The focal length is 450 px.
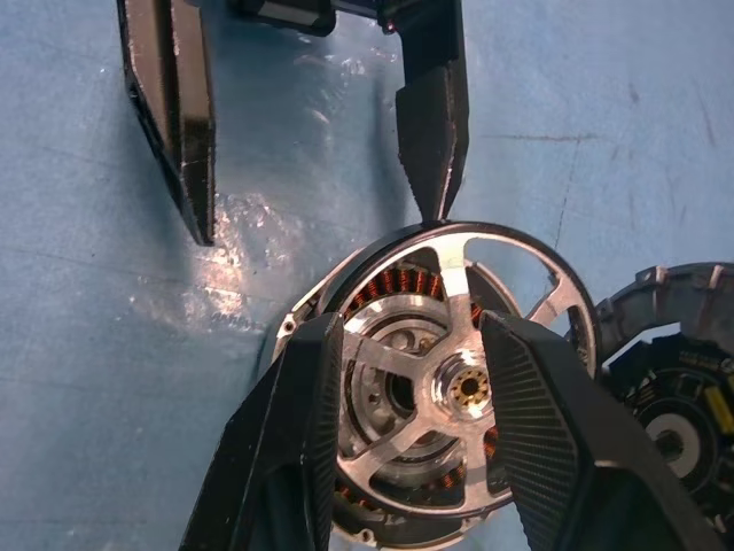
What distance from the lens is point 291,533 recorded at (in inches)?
2.43

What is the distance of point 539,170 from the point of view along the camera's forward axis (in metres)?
0.23

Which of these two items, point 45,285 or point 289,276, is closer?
point 45,285

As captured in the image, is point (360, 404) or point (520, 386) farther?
point (360, 404)

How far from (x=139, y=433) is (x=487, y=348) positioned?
118 mm

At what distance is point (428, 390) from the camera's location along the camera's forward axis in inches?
4.86

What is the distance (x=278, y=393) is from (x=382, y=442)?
66mm

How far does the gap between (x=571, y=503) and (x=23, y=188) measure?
168mm

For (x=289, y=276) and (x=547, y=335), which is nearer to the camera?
(x=547, y=335)

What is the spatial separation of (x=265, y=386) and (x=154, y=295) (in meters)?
0.10

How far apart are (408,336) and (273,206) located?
7.5cm

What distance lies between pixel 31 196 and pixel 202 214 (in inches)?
2.96

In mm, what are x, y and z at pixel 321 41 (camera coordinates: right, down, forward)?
(-16, -98, 189)

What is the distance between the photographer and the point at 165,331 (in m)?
0.15

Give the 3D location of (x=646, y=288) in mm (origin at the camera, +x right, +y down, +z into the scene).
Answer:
(76, 3, 119)

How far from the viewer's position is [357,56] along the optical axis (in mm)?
195

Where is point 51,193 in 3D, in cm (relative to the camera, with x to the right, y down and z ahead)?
(-10.0, -2.7, 14.4)

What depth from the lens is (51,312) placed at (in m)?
0.14

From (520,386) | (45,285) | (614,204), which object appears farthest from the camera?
(614,204)

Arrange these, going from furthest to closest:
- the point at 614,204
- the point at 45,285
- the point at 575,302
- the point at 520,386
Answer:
the point at 614,204
the point at 45,285
the point at 575,302
the point at 520,386

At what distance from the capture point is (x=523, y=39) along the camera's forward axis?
239 millimetres

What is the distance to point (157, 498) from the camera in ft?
0.49

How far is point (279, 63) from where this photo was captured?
180mm
